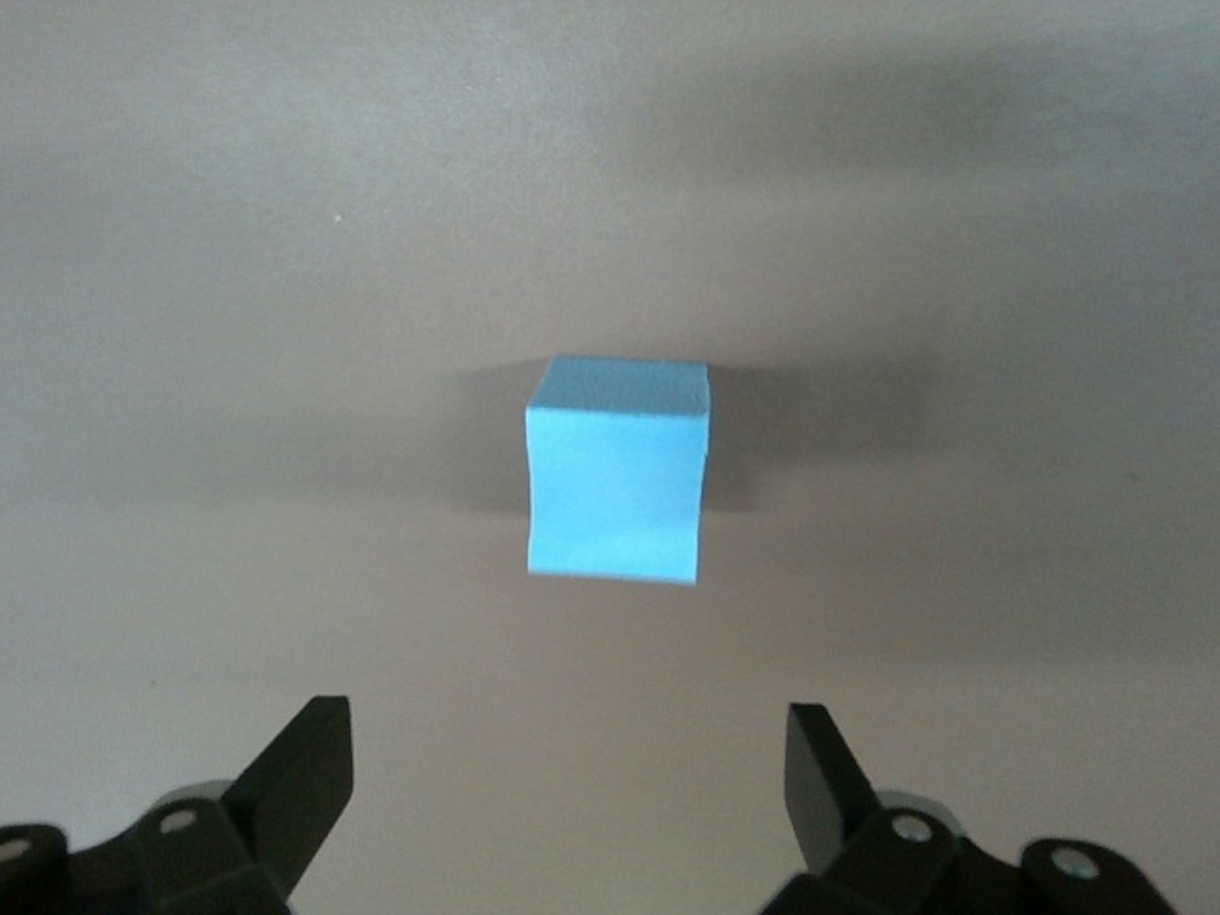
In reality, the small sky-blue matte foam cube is 55 millimetres wide.
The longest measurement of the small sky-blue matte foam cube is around 79 millimetres.
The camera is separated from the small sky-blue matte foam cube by 233 millimetres.
